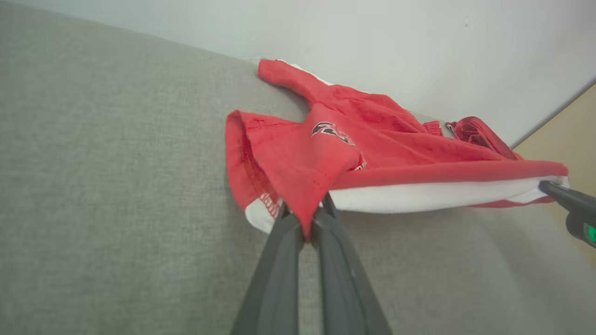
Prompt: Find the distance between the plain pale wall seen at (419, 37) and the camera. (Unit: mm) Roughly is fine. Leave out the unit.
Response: 553

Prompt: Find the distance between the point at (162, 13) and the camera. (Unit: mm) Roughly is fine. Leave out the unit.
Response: 388

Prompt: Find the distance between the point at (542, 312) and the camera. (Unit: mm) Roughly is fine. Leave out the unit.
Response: 231

